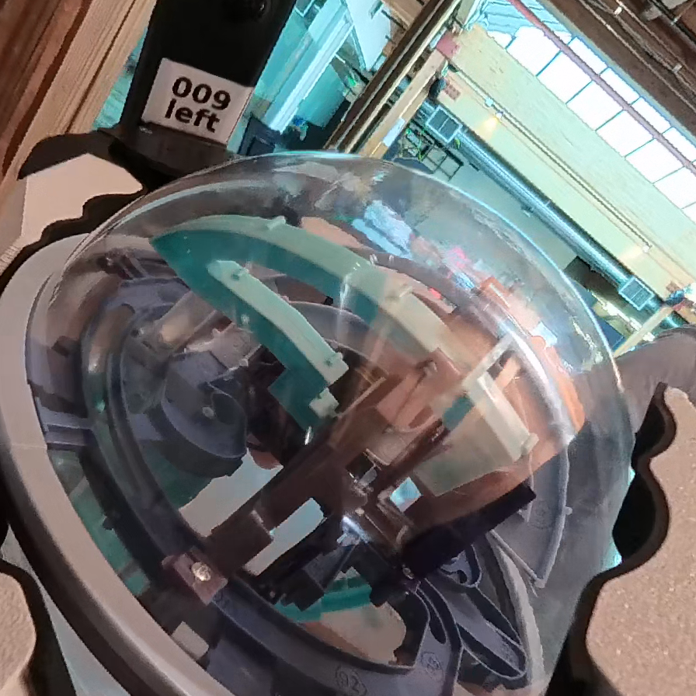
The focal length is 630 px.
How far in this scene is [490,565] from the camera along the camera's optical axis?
0.11 m

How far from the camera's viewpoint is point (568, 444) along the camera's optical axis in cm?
12.5

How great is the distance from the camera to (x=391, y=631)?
0.10 m

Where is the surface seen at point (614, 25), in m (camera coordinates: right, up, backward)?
(1.953, 2.339, -5.052)

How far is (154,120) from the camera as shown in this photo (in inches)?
10.44

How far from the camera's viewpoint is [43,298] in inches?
4.81

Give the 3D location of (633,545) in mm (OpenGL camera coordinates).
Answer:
(44, -31, -97)

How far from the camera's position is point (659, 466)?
3.87 inches

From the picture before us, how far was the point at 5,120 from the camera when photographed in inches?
29.60

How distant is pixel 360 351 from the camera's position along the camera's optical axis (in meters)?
0.12

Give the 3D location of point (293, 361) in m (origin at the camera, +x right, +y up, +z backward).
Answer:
(-0.011, -0.003, -0.117)

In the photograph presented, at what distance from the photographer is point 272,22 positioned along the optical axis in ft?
0.82
